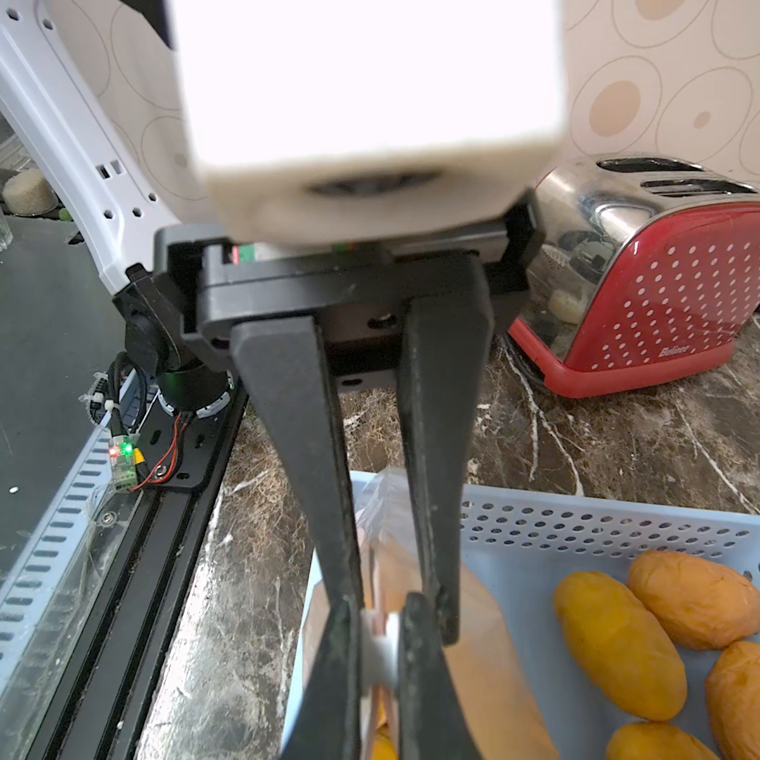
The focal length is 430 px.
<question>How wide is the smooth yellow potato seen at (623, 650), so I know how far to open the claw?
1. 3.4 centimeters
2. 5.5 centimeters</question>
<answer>2</answer>
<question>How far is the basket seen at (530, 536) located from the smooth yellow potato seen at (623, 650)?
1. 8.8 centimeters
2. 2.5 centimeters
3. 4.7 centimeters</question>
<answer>1</answer>
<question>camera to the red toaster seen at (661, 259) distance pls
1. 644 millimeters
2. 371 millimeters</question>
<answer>2</answer>
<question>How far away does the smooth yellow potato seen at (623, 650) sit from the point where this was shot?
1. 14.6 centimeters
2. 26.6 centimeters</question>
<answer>2</answer>
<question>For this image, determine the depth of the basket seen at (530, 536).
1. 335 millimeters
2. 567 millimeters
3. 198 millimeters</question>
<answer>1</answer>
